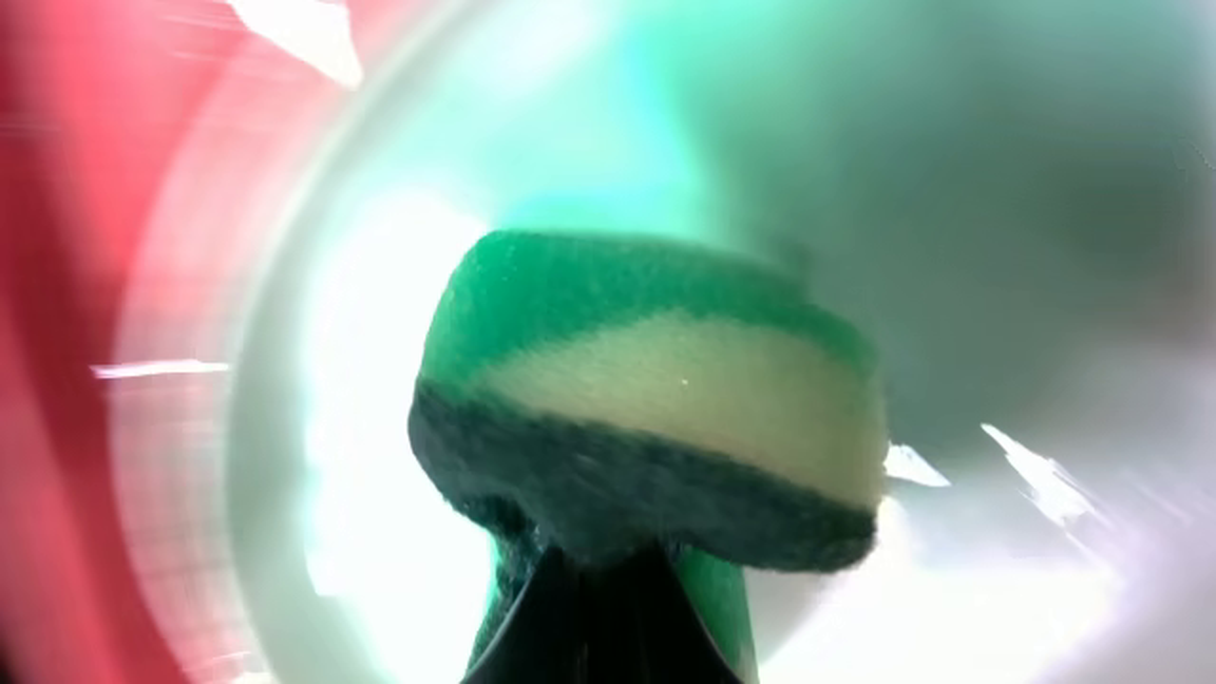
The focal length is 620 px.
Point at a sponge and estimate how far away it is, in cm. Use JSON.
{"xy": [648, 399], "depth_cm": 8.4}
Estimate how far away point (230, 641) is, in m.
0.102
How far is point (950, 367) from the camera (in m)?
0.092
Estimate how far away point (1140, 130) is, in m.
0.077
